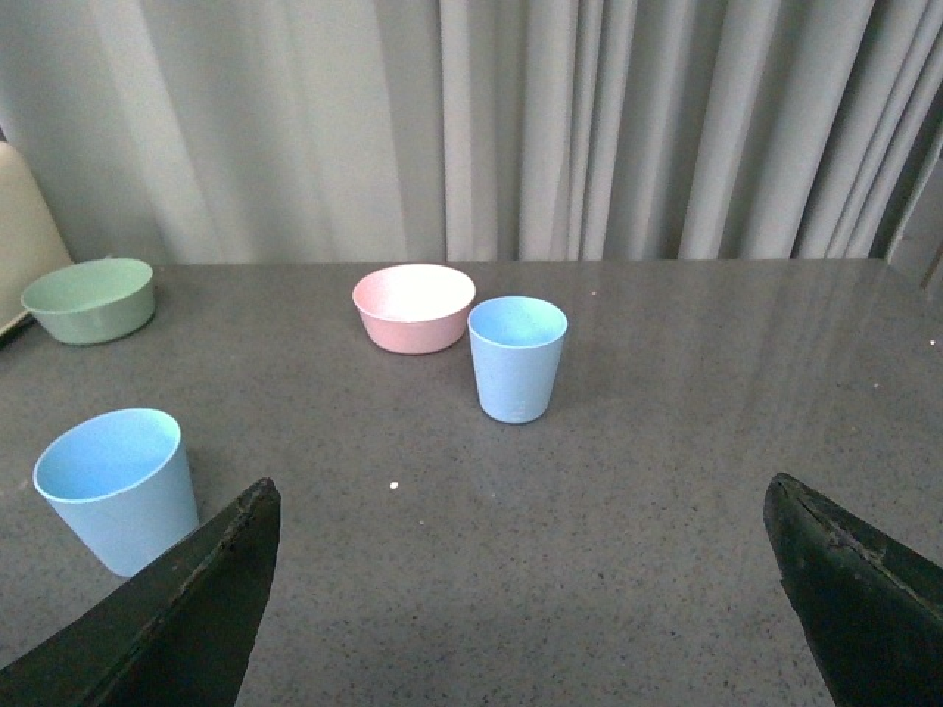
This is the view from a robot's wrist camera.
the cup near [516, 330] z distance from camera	50 cm
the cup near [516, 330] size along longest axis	11 cm
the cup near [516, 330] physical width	7 cm
